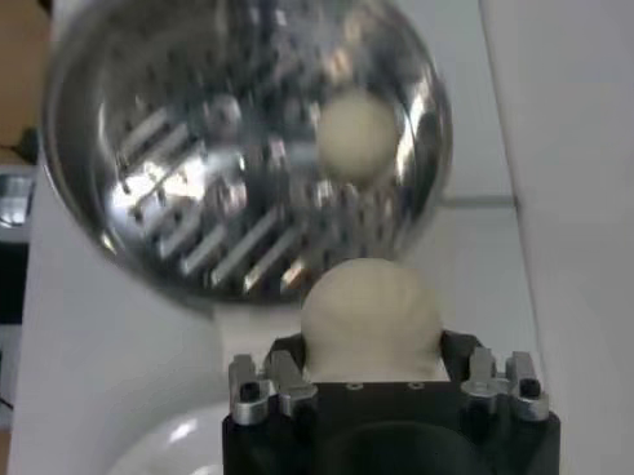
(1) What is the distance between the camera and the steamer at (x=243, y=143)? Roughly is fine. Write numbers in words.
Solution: thirty-nine centimetres
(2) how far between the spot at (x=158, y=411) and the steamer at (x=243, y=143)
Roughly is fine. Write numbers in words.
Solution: twenty-nine centimetres
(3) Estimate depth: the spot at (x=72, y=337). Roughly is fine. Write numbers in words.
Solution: forty-seven centimetres
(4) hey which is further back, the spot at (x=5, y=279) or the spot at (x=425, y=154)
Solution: the spot at (x=5, y=279)
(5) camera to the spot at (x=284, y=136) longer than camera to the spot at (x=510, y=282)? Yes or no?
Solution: no
